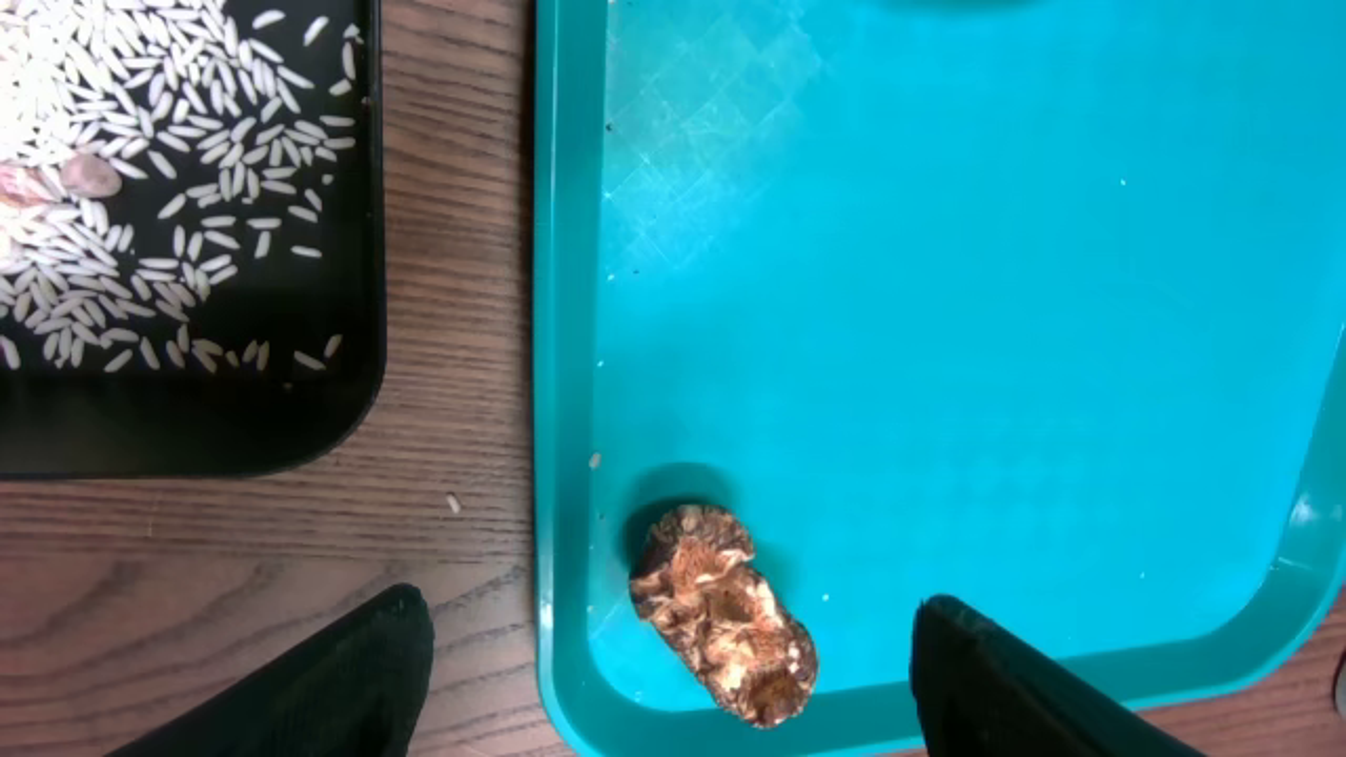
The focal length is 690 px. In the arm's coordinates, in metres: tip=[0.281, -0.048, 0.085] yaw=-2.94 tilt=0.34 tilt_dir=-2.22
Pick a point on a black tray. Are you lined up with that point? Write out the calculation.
Black tray: at (141, 421)
Where the gripper would land: (585, 432)
Gap right in the picture: about -0.096 m
Gap up in the picture: about 0.011 m
Picture right, in the arm's axes = (cos(yaw), sin(yaw)) = (cos(-2.94), sin(-2.94)) = (-0.980, -0.200)
Picture up, in the arm's axes = (-sin(yaw), cos(yaw)) = (0.200, -0.980)
Move = gap right * picture right + gap up * picture up = -0.096 * (-0.980, -0.200) + 0.011 * (0.200, -0.980) = (0.096, 0.008) m
New position = tip + move = (0.281, -0.048) + (0.096, 0.008) = (0.377, -0.040) m
Distance to move = sqrt(0.096^2 + 0.008^2) = 0.096 m
Lined up (within 0.02 m)? 0.096 >= 0.02, so no
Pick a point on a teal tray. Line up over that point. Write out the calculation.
Teal tray: at (941, 253)
Where the gripper would land: (585, 432)
Gap right in the picture: about 0.104 m
Gap up in the picture: about 0.046 m
Picture right, in the arm's axes = (cos(yaw), sin(yaw)) = (cos(-2.94), sin(-2.94)) = (-0.980, -0.200)
Picture up, in the arm's axes = (-sin(yaw), cos(yaw)) = (0.200, -0.980)
Move = gap right * picture right + gap up * picture up = 0.104 * (-0.980, -0.200) + 0.046 * (0.200, -0.980) = (-0.093, -0.066) m
New position = tip + move = (0.281, -0.048) + (-0.093, -0.066) = (0.188, -0.114) m
Distance to move = sqrt((-0.093)^2 + (-0.066)^2) = 0.114 m
Lined up before the move (within 0.02 m)? 0.114 >= 0.02, so no
